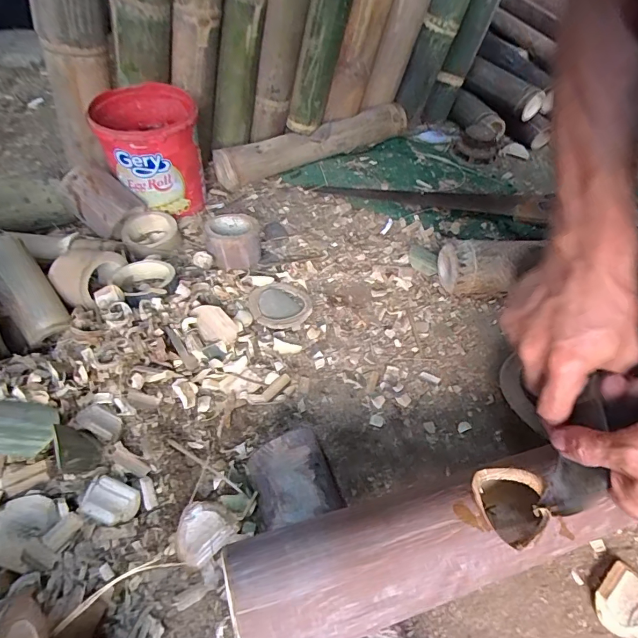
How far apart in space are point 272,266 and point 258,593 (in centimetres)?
42.3

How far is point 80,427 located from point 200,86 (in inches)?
21.72

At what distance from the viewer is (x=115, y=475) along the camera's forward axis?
39.7cm

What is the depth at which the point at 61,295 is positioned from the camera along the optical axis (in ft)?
1.62

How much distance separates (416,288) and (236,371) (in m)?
0.28

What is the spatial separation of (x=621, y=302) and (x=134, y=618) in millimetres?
435

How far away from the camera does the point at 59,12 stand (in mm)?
507

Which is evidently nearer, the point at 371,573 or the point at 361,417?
the point at 371,573

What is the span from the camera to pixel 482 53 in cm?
92.4

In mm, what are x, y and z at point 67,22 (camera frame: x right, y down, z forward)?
(-311, -366, 517)

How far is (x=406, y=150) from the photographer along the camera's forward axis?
85.6 cm

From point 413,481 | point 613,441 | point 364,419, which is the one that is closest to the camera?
point 613,441

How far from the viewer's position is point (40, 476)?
0.37 metres

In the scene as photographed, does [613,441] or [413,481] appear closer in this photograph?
[613,441]

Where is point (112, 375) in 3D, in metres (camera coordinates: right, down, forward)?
(-0.217, 0.059, 0.441)

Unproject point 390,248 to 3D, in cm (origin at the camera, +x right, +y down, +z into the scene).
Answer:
(11.2, -11.1, 66.2)

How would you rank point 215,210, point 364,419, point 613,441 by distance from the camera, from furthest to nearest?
point 215,210 → point 364,419 → point 613,441

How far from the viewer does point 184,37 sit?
608mm

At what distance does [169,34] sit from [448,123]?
630 millimetres

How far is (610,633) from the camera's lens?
1.157 ft

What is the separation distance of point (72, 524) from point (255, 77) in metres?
0.71

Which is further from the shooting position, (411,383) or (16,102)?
(16,102)

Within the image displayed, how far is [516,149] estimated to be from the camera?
0.90 metres
